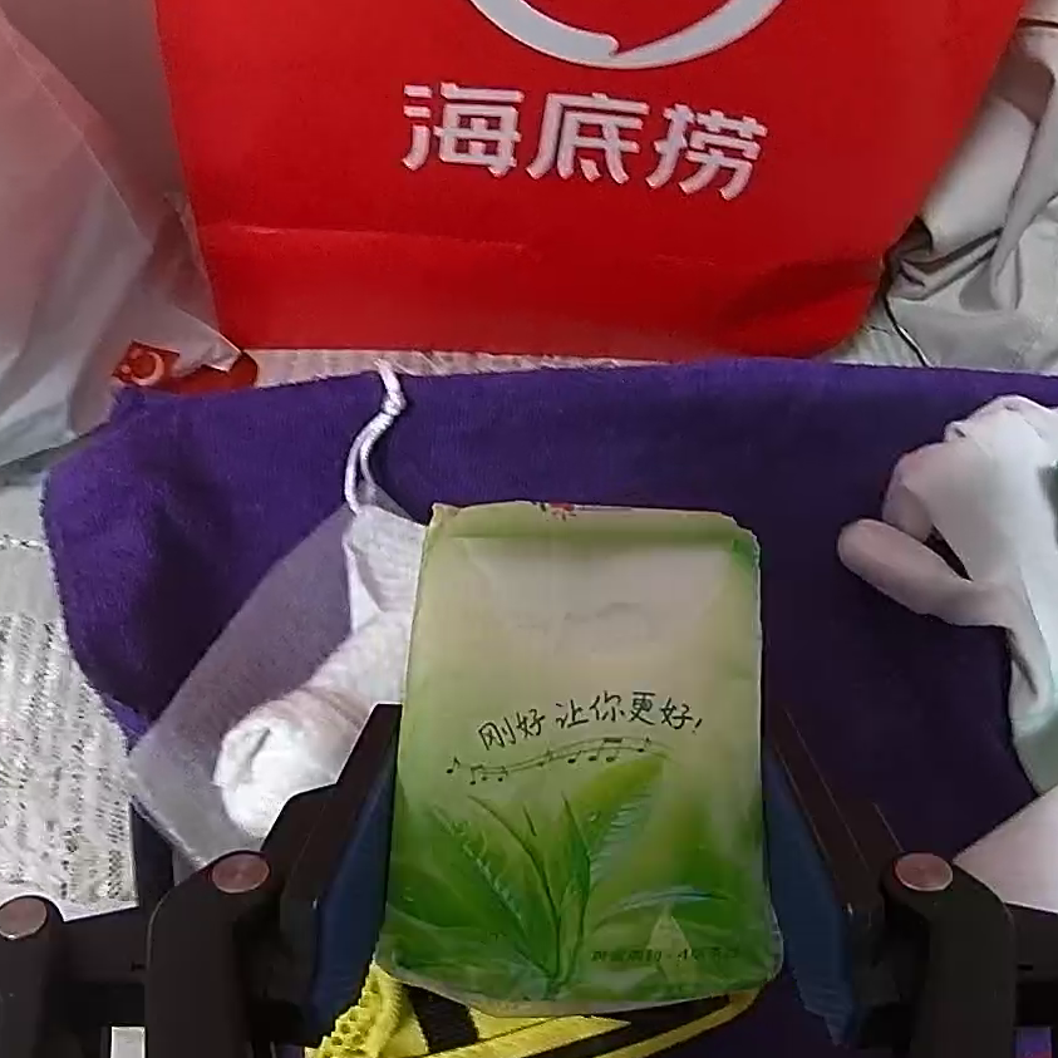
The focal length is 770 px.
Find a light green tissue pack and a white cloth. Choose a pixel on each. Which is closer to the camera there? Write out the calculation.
Light green tissue pack: pixel (580, 820), depth ≈ 9.9 cm
White cloth: pixel (978, 491), depth ≈ 20.2 cm
Depths: 9.9 < 20.2
Closer: light green tissue pack
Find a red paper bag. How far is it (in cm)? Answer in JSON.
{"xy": [587, 4], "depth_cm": 15.1}
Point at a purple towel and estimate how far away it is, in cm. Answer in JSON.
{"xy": [168, 513], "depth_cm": 17.0}
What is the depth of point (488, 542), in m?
0.116
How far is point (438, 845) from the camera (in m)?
0.096
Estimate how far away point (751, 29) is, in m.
0.159
